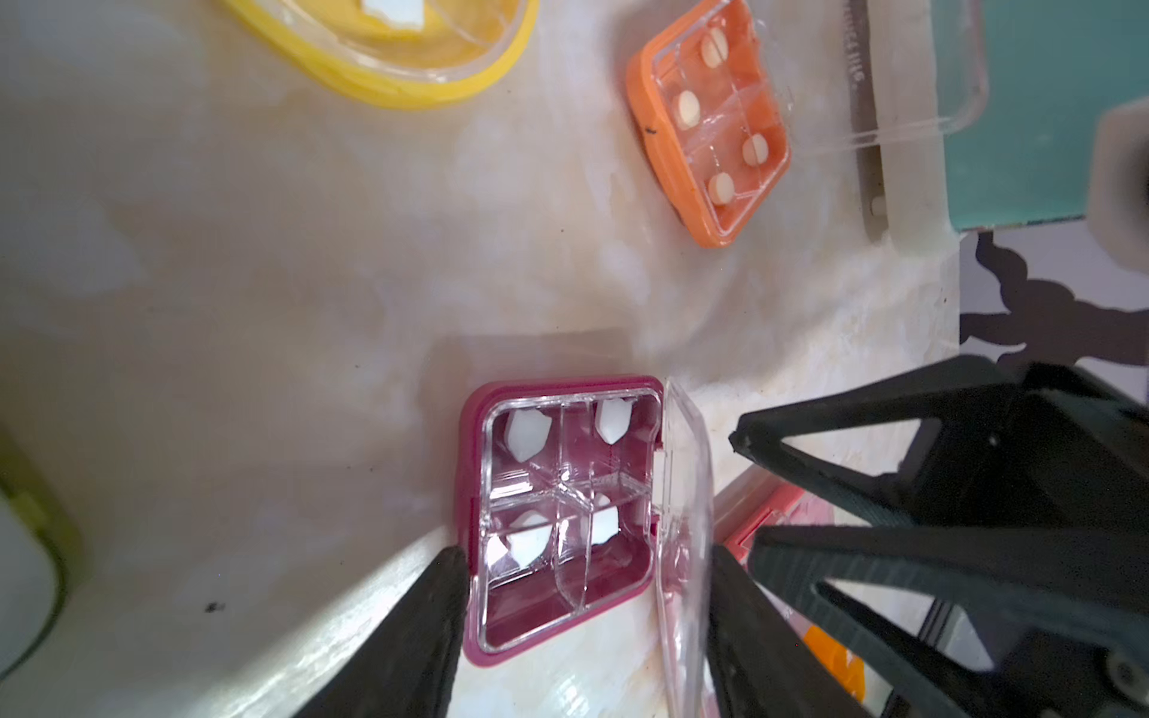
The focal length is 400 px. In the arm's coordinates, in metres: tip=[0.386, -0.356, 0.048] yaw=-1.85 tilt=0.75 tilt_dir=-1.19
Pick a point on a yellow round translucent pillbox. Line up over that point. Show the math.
Yellow round translucent pillbox: at (401, 53)
Going straight down, the gripper lands at: (524, 534)
Offset right in the image ≈ -0.033 m
Offset up in the image ≈ 0.110 m
Image right, in the arm's axes = (cos(yaw), sin(yaw)) = (cos(-1.85), sin(-1.85)) = (-0.276, -0.961)
Image up, in the arm's axes = (-sin(yaw), cos(yaw)) = (0.961, -0.276)
Move = offset right · image right + offset up · image up = -0.033 · (-0.276, -0.961) + 0.110 · (0.961, -0.276) = (0.115, 0.001) m
Target = tip + move = (0.386, -0.356) + (0.115, 0.001) = (0.501, -0.355) m
Distance to move = √(0.115² + 0.001²) = 0.115 m
Lined up before moving (within 0.02 m)? 0.115 ≥ 0.02, so no
